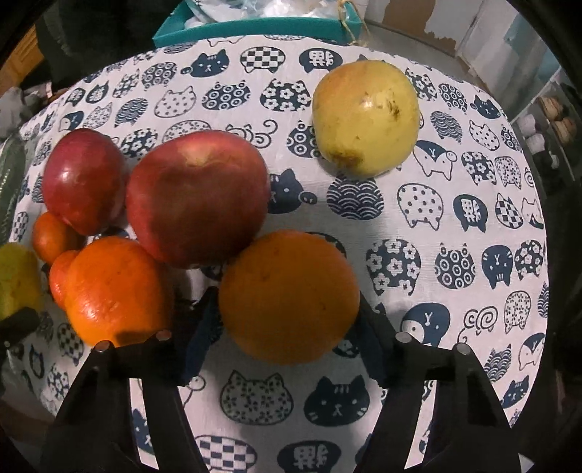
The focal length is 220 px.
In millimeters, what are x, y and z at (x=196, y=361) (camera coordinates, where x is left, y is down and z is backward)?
(32, 48, -72)

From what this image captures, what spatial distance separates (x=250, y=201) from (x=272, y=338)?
5.5 centimetres

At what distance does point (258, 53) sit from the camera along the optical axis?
15.7 cm

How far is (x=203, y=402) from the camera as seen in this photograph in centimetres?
10.1

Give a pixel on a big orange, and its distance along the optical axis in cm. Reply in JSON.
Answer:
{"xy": [289, 295], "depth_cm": 8.0}

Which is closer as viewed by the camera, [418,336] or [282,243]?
[282,243]

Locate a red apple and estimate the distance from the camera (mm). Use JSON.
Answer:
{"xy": [198, 197], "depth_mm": 80}

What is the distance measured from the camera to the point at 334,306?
0.08 metres

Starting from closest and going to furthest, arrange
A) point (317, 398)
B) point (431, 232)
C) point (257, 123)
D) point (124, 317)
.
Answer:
point (124, 317) → point (317, 398) → point (431, 232) → point (257, 123)

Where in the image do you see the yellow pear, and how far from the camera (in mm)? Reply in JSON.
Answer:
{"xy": [366, 116], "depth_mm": 98}

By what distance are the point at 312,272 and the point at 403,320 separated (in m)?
0.09

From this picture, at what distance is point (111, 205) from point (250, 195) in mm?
96

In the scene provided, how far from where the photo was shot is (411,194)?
0.14 meters

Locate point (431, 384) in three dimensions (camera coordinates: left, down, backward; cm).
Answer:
(-10.4, 10.4, -10.4)

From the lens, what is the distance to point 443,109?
152mm

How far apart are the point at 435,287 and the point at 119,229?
229 mm

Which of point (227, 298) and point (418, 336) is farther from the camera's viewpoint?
point (418, 336)

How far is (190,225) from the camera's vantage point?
0.265 ft

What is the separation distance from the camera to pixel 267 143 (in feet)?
0.50

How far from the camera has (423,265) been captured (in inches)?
5.08
